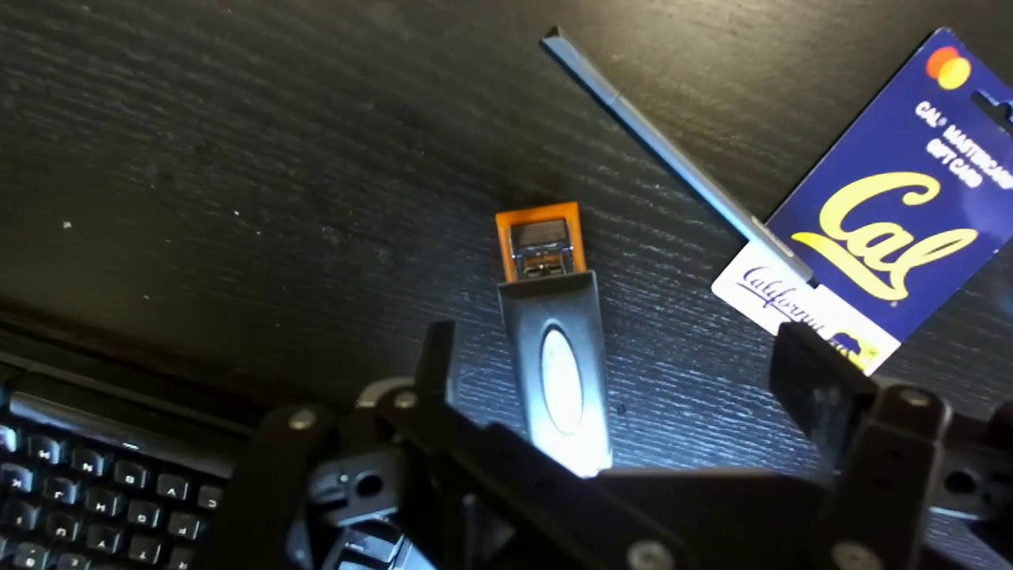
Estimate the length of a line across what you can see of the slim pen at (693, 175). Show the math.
Physical size: about 15.1 cm
Edges: (547, 34), (805, 283)
Size in the image = sqrt((805 - 547)^2 + (283 - 34)^2) = 359 px
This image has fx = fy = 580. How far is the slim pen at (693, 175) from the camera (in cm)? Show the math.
Distance = focal length * physical size / size in the image = 580 * 15.1 / 359 = 24.4 cm
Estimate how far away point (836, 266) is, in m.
0.258
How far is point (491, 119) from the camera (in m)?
0.240
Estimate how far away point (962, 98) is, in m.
0.234
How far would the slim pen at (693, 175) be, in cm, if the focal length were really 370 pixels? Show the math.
Distance = focal length * physical size / size in the image = 370 * 15.1 / 359 = 15.6 cm
